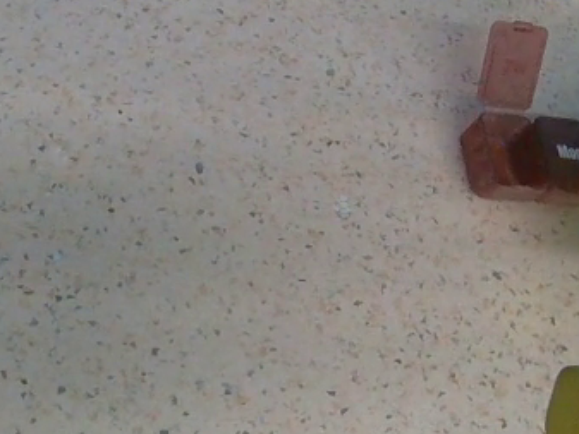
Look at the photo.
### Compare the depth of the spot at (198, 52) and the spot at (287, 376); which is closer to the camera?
the spot at (287, 376)

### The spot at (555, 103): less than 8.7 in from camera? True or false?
false

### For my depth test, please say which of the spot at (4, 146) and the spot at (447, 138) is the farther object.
the spot at (447, 138)

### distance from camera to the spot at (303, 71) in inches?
~12.4 in

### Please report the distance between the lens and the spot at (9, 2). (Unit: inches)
~11.1 in

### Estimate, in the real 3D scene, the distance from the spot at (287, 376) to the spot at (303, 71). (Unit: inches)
~5.6 in

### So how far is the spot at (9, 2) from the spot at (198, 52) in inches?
~3.5 in

